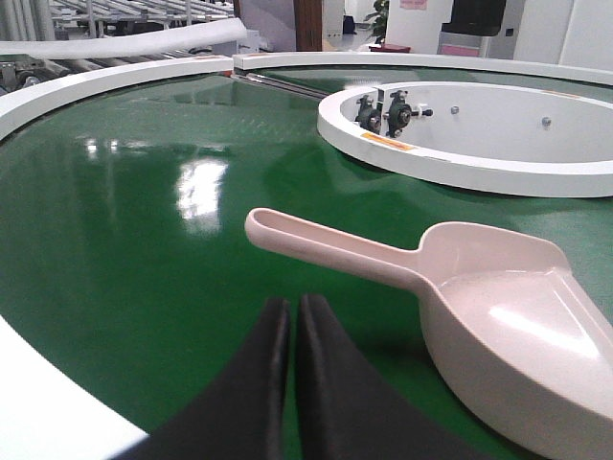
(1) Should the handle go down or up in the frame in order to reach the pan seen at (518,339)?
Solution: Down
(2) Relative to the pan seen at (518,339), is the handle on the left or the right in the image?
Solution: Left
(3) i'm wondering: would 8cm forward take the fingertips past the handle? True or false?
Solution: False
